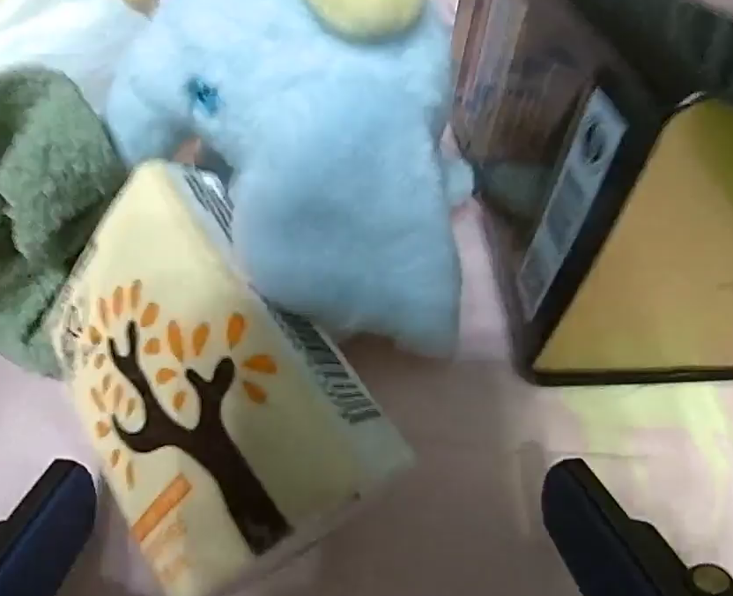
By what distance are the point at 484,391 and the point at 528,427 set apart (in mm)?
15

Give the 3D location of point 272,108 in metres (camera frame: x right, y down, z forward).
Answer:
(-0.017, -0.035, 0.094)

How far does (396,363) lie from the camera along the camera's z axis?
0.141m

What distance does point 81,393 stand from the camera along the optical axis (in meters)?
0.097

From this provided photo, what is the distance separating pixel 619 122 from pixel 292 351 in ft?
0.238

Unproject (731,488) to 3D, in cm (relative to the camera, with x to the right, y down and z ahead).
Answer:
(10.9, 5.5, 12.6)

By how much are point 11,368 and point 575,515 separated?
0.466ft

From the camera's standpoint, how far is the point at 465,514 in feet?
0.385

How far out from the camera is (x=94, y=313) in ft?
0.311

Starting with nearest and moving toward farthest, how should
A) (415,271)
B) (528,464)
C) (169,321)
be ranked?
(169,321) < (415,271) < (528,464)

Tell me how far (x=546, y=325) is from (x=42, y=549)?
0.118 metres

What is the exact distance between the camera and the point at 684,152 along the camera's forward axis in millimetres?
83

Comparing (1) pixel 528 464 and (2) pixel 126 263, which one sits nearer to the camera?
(2) pixel 126 263

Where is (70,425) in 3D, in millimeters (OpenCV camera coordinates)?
(-73, 31, 117)

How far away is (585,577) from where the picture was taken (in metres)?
0.086

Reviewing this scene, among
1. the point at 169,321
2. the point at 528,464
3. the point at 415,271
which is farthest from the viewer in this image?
the point at 528,464

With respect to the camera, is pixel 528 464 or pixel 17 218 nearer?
pixel 17 218

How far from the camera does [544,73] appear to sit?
0.403 feet

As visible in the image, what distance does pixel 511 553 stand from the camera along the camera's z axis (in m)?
0.112

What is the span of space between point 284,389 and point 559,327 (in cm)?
7.5

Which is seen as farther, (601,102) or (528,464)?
(528,464)

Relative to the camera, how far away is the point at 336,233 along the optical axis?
3.53 inches

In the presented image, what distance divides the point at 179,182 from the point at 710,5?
15.9 cm
